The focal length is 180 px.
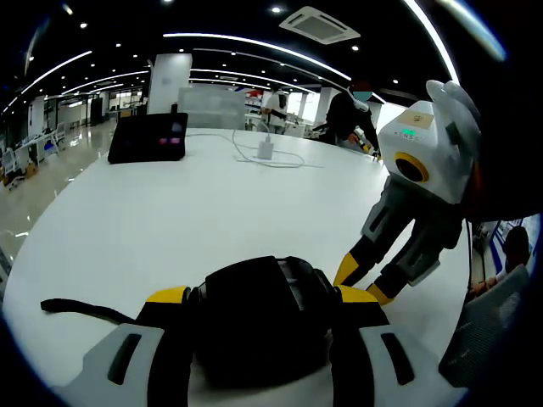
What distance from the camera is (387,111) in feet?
14.16

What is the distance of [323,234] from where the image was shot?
0.26 meters

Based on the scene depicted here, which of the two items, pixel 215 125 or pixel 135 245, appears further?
pixel 215 125

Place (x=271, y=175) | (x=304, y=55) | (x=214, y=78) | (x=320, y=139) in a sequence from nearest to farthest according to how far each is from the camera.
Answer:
1. (x=271, y=175)
2. (x=320, y=139)
3. (x=304, y=55)
4. (x=214, y=78)

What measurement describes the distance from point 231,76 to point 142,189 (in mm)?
6432

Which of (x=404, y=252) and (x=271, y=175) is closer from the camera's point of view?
(x=404, y=252)

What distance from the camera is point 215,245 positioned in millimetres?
205

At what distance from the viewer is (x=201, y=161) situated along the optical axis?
1.451 feet

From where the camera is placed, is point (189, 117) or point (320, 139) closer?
point (189, 117)

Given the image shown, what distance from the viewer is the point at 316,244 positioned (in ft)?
0.78

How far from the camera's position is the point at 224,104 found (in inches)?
39.12

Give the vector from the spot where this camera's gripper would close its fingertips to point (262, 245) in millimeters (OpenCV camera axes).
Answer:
(-10, -10, 105)

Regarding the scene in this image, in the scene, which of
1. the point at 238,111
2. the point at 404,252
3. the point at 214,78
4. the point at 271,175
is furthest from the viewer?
the point at 214,78

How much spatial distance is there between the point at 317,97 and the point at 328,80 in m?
0.95

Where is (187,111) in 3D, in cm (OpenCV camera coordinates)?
(-47.8, -56.2, 88.4)

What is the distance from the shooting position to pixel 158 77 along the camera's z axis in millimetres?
3025

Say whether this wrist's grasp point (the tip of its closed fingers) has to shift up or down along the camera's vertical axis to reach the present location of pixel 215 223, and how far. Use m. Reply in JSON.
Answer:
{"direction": "up", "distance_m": 0.035}

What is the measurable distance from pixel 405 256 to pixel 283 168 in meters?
0.43

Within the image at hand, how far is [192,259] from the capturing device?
0.18 m

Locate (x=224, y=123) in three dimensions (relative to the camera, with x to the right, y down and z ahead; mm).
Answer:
(-276, -528, 1039)

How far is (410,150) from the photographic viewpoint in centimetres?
7.6

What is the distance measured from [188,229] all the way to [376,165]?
1.15 meters

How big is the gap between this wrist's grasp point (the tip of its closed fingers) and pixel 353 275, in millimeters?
82

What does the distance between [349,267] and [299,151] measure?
679 millimetres

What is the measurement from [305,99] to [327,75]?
1.27 metres

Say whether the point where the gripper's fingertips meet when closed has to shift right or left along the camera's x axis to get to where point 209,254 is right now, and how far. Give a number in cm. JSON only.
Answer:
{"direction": "left", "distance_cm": 6.9}

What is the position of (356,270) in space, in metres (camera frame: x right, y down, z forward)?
(0.082, 0.059, 0.143)
